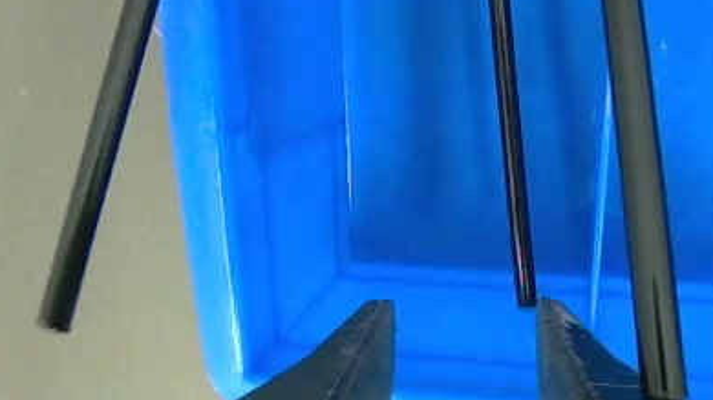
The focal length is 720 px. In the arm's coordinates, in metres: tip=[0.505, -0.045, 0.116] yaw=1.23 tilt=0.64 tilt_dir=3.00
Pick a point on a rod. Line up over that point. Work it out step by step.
Rod: at (121, 75)
Where the gripper would land: (504, 225)
Offset right in the picture ≈ -0.055 m
Offset up in the picture ≈ 0.051 m
Picture right, in the arm's axes = (cos(yaw), sin(yaw)) = (cos(1.23), sin(1.23)) = (0.334, 0.942)
Picture up, in the arm's axes = (-sin(yaw), cos(yaw)) = (-0.942, 0.334)
Move = offset right * picture right + offset up * picture up = -0.055 * (0.334, 0.942) + 0.051 * (-0.942, 0.334) = (-0.066, -0.035) m
Goal = tip + move = (0.505, -0.045) + (-0.066, -0.035) = (0.439, -0.080) m
Distance to move = sqrt((-0.066)^2 + (-0.035)^2) = 0.075 m
Lined up to begin with (within 0.02 m)? 0.075 >= 0.02, so no
